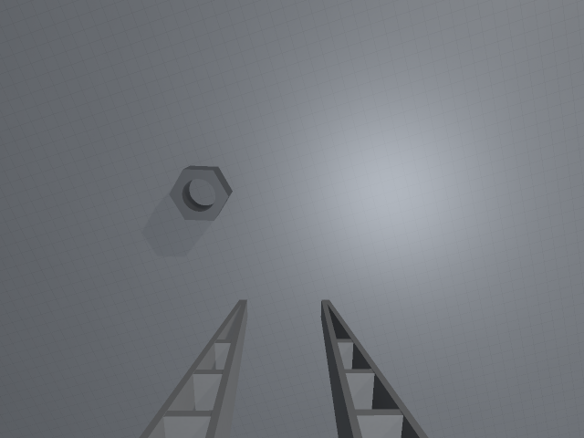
> Now determine: the nut at <187, 200> or the surface at <479, 404>, which is farther from the camera?
A) the nut at <187, 200>
B) the surface at <479, 404>
B
> Now determine: the surface at <552, 287> or the surface at <191, 17>, which is farther from the camera?
A) the surface at <552, 287>
B) the surface at <191, 17>
A
> Tell me the distance from the camera to the surface at <1, 337>.
A) 756 mm
B) 350 mm
C) 162 mm
D) 1629 mm
B
> So how far away from us is the surface at <285, 83> in this picture?
A) 580 mm
B) 147 mm
C) 1151 mm
D) 292 mm
D
